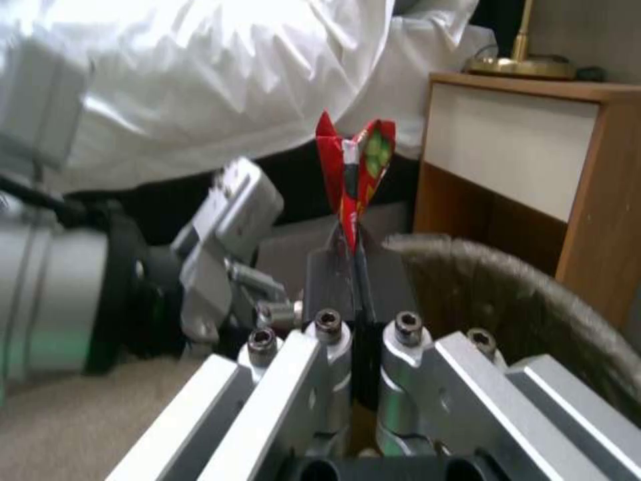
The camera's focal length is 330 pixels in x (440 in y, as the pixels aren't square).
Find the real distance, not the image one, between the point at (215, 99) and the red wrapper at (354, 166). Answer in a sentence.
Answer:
The 3D distance between the point at (215, 99) and the red wrapper at (354, 166) comes to 0.473 meters.
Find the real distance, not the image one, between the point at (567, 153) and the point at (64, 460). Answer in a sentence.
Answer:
The 3D distance between the point at (567, 153) and the point at (64, 460) comes to 0.879 meters.
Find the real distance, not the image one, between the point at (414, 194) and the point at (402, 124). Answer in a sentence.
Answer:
The 3D distance between the point at (414, 194) and the point at (402, 124) comes to 0.167 meters.
